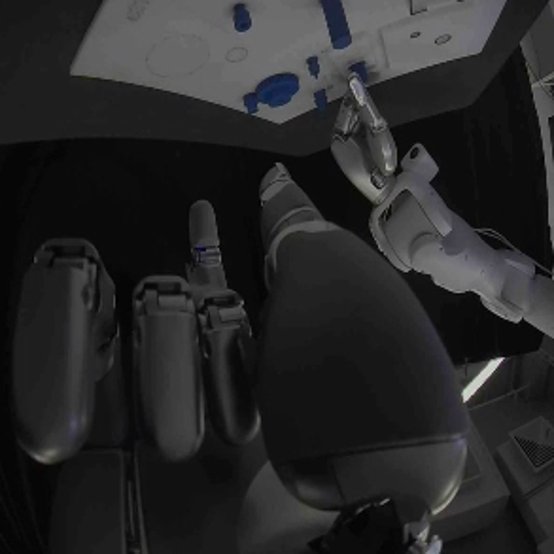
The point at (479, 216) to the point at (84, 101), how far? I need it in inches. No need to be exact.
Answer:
63 inches
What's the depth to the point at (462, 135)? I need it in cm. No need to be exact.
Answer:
104 centimetres
